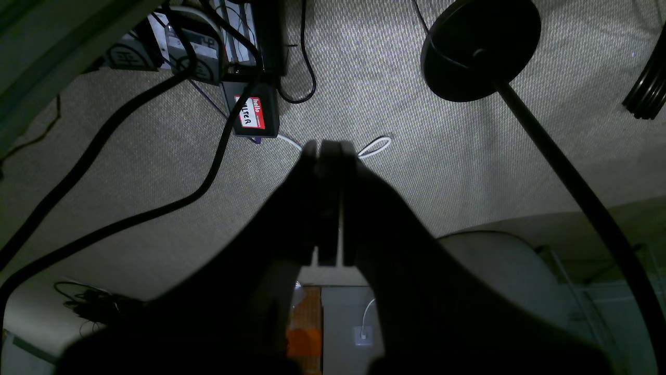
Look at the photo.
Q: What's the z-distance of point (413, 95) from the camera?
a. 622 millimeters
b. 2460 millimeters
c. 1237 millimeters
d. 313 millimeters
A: a
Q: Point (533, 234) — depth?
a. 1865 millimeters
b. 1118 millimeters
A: b
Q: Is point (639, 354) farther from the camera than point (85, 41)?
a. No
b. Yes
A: b
